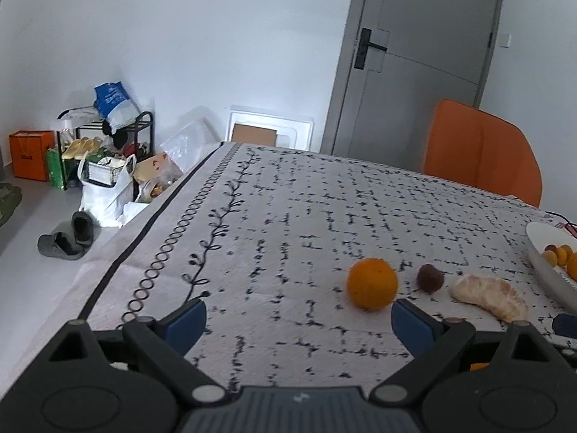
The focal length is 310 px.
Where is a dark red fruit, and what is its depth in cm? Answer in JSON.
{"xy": [430, 278], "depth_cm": 25.0}
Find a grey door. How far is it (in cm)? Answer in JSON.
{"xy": [421, 49], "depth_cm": 141.1}
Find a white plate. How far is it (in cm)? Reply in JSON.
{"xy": [555, 280], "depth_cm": 25.4}
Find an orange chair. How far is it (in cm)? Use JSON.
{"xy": [482, 153], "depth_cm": 80.5}
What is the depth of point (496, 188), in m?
0.81
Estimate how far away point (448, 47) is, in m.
1.39
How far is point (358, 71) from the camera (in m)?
1.49
